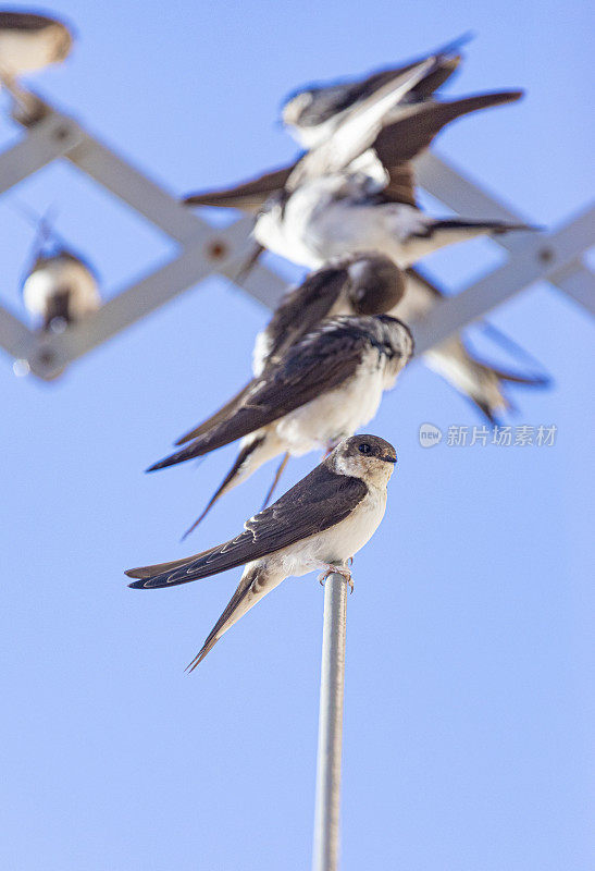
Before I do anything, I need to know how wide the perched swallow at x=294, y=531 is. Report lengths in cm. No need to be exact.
Roughly 5 centimeters.
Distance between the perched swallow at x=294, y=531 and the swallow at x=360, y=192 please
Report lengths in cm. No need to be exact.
Roughly 29 centimeters.
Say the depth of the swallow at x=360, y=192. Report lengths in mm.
Roughly 891 millimeters.
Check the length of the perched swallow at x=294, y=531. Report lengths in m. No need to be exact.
Roughly 0.12 meters.
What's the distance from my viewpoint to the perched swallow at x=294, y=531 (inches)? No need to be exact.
Roughly 26 inches.
